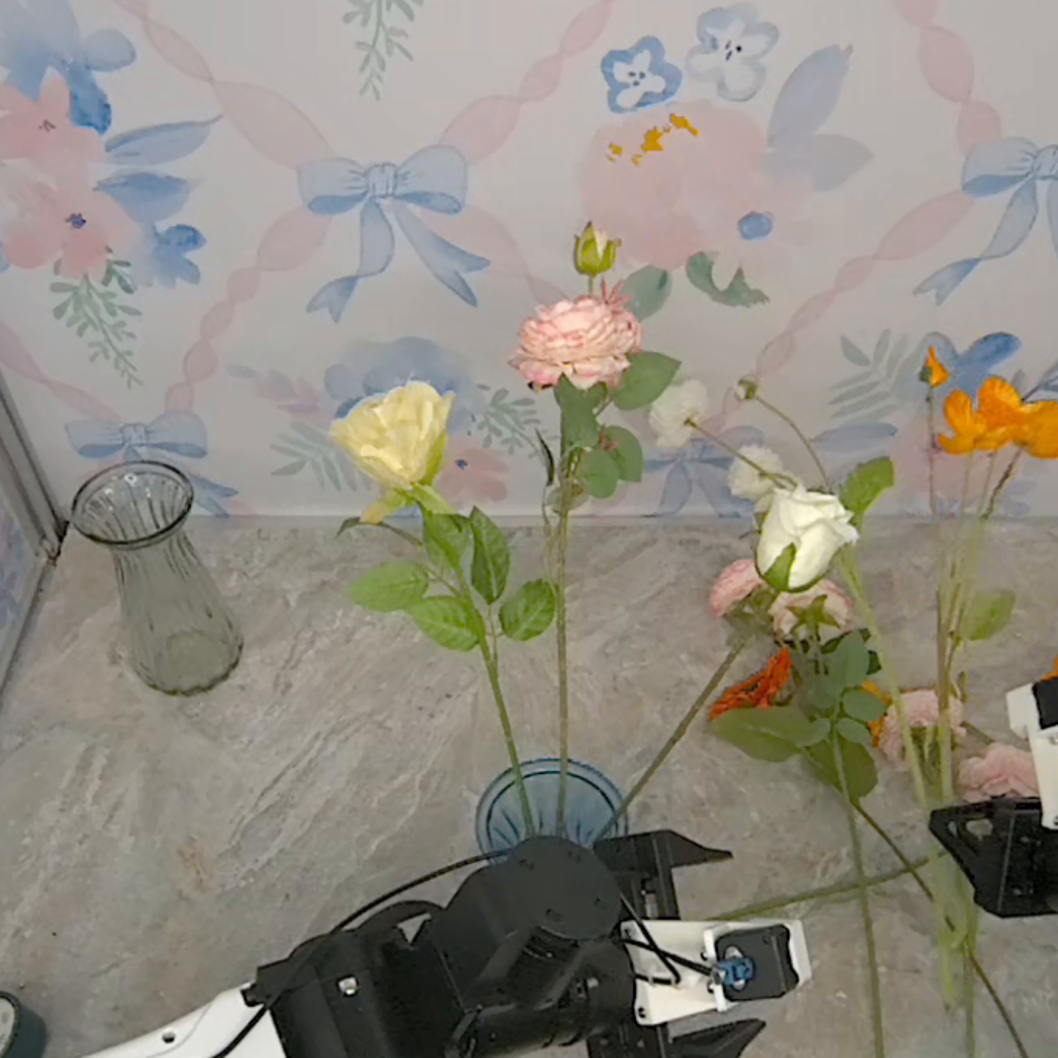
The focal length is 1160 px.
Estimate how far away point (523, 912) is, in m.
0.50
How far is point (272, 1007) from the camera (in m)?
0.50
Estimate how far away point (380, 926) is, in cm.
55.6
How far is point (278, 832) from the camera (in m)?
1.00
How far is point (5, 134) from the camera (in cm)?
93.4
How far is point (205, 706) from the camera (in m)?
1.08
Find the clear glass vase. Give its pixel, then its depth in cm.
(143, 511), 100.0 cm
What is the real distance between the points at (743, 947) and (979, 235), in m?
0.74
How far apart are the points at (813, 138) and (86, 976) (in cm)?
89.6
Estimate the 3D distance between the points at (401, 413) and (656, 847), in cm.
28.3
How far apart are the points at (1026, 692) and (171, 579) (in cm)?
68.5
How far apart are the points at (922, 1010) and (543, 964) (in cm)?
53.3
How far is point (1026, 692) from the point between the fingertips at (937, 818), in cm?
12.0
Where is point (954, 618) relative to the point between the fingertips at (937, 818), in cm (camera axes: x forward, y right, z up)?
4.4, 2.8, 13.8
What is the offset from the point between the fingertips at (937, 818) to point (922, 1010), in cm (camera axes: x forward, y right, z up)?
10.9, 2.6, -16.6
